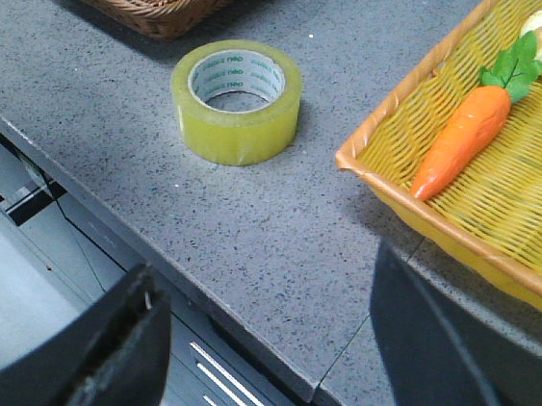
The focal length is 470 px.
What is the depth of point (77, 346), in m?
0.077
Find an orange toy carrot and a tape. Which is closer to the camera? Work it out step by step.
Orange toy carrot: at (479, 117), depth ≈ 38.6 cm
Tape: at (225, 66), depth ≈ 43.5 cm
Comparison: 38.6 < 43.5
Answer: orange toy carrot
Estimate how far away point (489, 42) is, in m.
0.447
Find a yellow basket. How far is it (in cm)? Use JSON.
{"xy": [499, 218], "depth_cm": 36.5}
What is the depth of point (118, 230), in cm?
37.6
